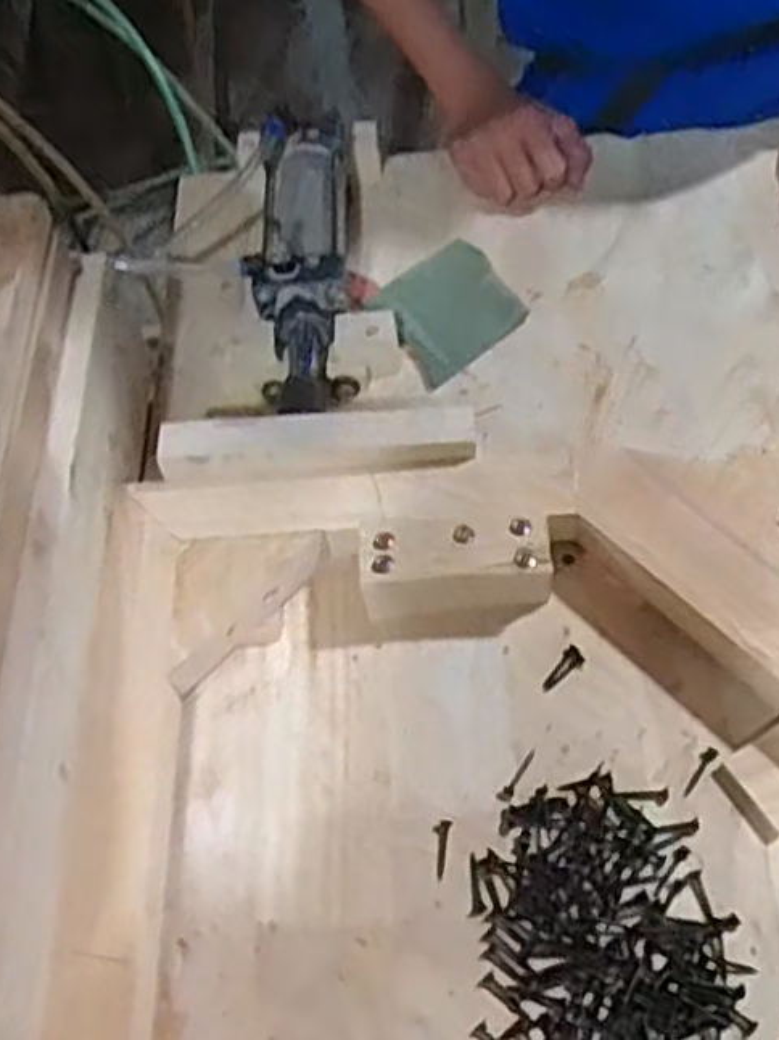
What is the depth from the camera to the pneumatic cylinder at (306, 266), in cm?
70.4
